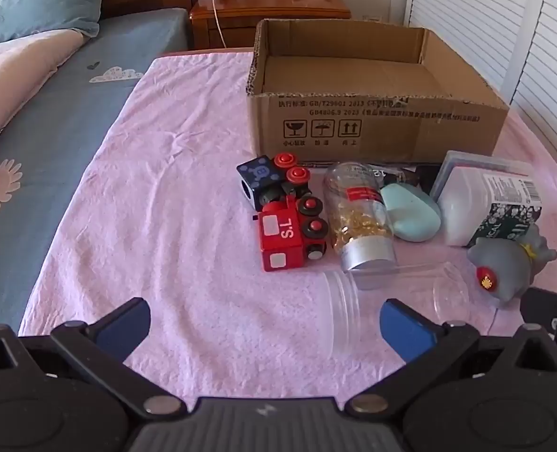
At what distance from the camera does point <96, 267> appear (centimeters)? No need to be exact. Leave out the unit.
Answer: 26
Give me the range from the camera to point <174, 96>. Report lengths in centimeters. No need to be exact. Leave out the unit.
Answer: 43
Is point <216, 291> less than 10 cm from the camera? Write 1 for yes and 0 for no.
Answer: 0
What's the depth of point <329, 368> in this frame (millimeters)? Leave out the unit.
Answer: 211
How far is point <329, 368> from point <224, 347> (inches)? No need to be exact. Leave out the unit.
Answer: 3
